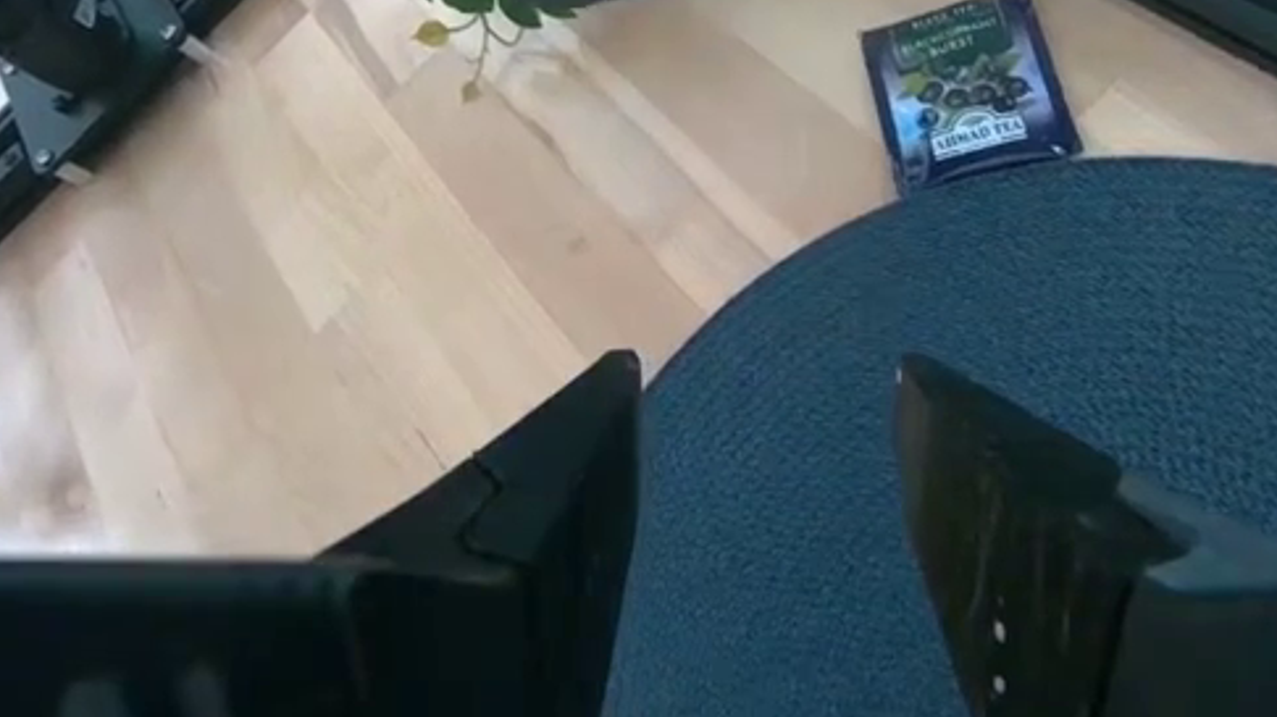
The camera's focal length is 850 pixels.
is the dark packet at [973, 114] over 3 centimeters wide yes
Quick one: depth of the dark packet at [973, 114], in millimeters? 311 millimeters
